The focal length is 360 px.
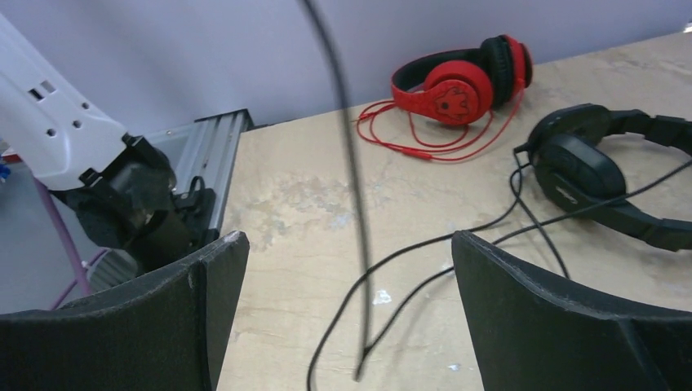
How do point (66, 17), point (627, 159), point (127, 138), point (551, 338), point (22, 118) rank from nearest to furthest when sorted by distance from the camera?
point (551, 338) → point (22, 118) → point (127, 138) → point (627, 159) → point (66, 17)

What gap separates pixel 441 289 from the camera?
325 millimetres

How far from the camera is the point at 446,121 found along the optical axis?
0.453 m

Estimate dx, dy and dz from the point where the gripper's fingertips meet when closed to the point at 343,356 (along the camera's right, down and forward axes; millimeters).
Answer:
(-6, 117, 151)

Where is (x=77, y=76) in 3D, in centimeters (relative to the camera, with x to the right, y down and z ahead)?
(-43.1, -19.6, 54.8)

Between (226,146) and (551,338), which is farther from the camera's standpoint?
(226,146)

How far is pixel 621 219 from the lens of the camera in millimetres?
297

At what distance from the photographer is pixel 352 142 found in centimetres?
49.7

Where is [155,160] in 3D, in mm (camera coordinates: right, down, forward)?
(-186, -38, 332)

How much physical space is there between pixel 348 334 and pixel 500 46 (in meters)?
0.388

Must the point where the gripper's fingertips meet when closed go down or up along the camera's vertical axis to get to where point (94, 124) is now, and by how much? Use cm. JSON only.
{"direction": "up", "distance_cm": 7.9}

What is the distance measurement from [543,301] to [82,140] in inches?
13.23

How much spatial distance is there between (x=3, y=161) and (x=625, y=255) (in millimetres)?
894

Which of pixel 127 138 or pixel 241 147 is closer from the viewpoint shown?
pixel 127 138

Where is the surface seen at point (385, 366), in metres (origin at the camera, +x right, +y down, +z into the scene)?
(0.027, 0.135, 0.289)

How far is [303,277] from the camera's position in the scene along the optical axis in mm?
364

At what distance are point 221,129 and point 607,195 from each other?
0.536 meters

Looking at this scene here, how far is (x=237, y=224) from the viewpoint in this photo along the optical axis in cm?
43.6

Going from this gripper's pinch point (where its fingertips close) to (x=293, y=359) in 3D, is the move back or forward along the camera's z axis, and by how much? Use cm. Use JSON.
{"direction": "forward", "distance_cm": 15.8}

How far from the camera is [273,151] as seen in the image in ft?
1.718

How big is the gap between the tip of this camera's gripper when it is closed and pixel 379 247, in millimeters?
226

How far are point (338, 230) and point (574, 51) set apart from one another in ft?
1.660

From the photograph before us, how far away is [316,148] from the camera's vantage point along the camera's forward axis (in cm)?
50.9

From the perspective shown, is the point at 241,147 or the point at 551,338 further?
the point at 241,147

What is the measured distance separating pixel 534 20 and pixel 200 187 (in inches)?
21.84

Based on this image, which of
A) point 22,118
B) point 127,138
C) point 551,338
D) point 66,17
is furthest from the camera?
point 66,17

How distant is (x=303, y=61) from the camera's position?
1.839 ft
